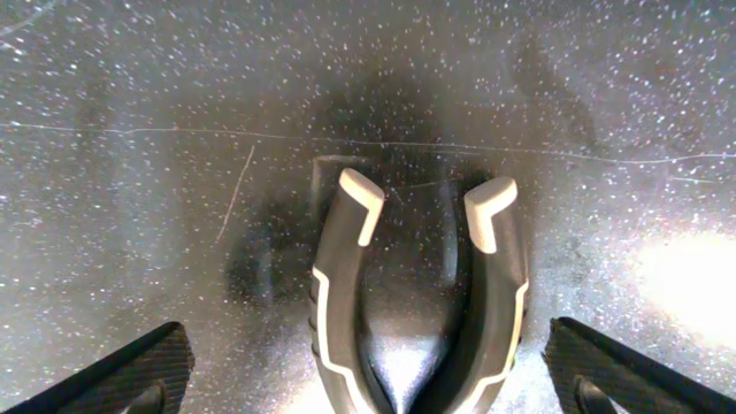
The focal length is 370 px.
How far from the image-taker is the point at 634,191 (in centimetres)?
10.5

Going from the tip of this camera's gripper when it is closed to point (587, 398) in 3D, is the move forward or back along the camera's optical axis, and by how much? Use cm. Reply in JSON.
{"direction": "back", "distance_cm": 1.8}

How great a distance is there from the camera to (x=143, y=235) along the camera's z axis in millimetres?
110

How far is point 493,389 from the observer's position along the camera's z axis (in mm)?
102

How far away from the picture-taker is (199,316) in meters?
0.116

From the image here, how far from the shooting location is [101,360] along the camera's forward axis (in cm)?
7.6

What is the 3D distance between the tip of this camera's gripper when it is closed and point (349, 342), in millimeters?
6

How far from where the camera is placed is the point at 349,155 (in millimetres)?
104

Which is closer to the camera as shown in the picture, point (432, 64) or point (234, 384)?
point (432, 64)

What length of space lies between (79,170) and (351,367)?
0.312 ft

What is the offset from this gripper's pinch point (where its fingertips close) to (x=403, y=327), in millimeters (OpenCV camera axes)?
(13, 1, 19)

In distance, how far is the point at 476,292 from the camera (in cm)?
10.3

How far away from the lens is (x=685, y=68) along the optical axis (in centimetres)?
9.7

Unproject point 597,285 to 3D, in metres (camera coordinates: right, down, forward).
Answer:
(0.071, 0.023, 0.111)

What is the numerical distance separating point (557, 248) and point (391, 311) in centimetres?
5.2

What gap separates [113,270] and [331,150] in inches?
3.01

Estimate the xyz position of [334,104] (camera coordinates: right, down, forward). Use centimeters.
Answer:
(-0.7, -2.8, 10.1)

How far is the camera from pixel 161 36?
9.8 cm

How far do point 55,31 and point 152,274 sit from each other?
7.1cm

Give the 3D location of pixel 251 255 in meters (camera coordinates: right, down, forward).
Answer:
(-0.032, 0.014, 0.111)

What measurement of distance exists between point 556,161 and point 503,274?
0.036 m

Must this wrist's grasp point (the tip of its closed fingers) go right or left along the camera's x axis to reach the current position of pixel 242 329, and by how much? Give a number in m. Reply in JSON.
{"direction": "left", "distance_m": 0.037}

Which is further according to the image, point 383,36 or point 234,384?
point 234,384

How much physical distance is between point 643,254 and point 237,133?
0.402ft

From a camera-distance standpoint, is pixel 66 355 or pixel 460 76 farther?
pixel 66 355
